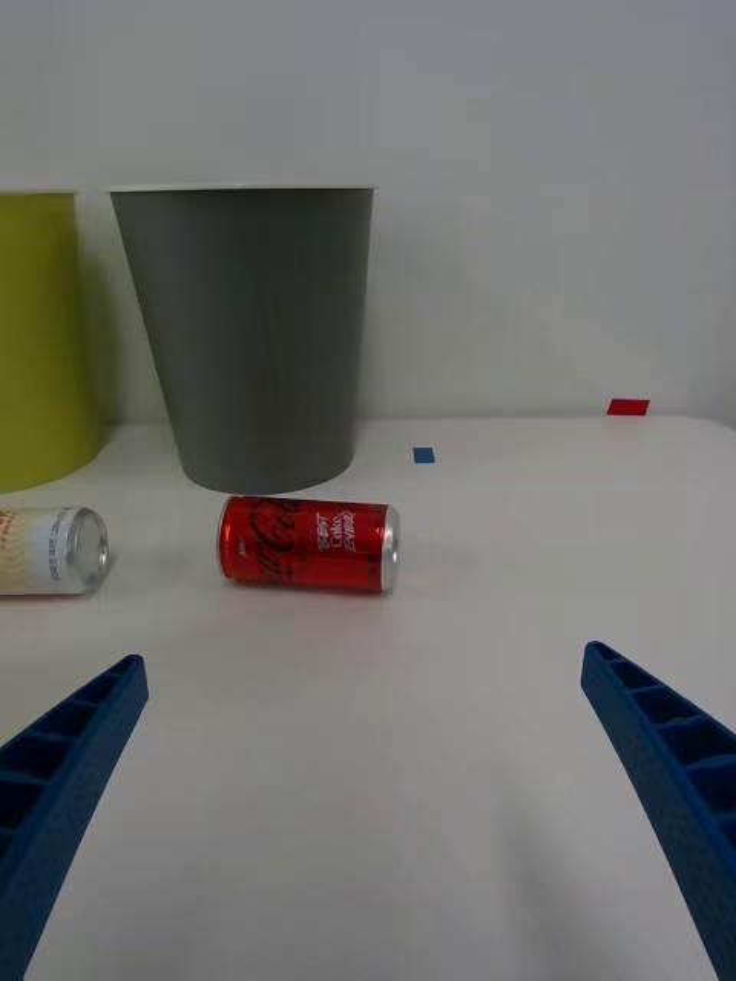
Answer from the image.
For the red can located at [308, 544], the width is 2 inches.
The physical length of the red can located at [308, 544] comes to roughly 4 inches.
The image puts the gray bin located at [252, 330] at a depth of 17 inches.
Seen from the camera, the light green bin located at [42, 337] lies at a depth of 19 inches.
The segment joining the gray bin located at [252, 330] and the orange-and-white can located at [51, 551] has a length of 8 inches.
